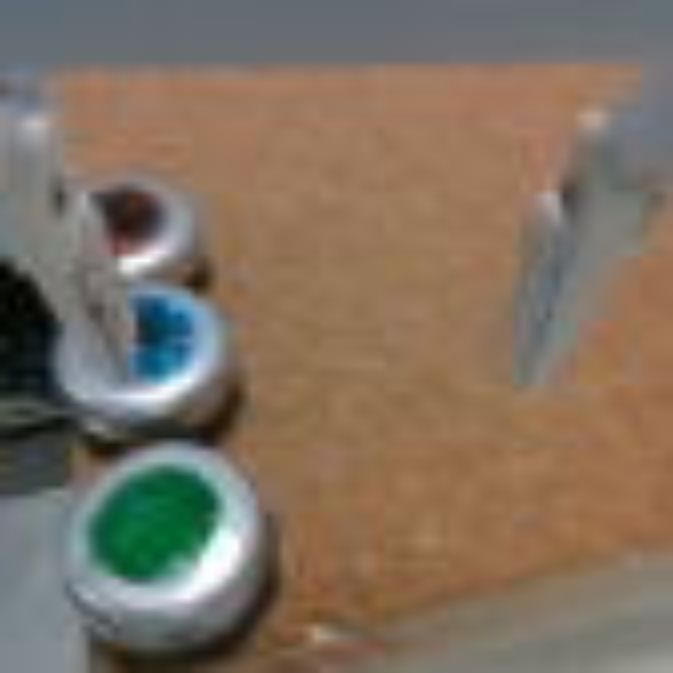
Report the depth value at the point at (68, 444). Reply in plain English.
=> About 208.5cm from the camera.
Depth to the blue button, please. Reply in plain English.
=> Maybe 32.2cm.
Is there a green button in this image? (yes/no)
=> yes
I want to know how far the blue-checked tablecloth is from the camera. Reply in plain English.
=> This image doesn't seem to have a blue-checked tablecloth in it.
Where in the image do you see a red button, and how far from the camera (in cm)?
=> (148, 228), 37.3cm
